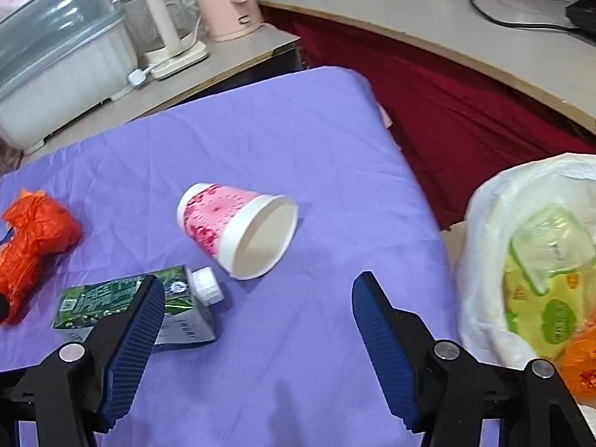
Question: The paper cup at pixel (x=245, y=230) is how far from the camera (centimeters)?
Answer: Depth: 25.4cm.

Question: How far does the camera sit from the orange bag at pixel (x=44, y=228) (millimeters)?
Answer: Maybe 346mm.

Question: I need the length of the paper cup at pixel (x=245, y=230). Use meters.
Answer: Estimated 0.097m.

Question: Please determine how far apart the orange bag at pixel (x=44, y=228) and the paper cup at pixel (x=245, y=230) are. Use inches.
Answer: Somewhere around 9.8in.

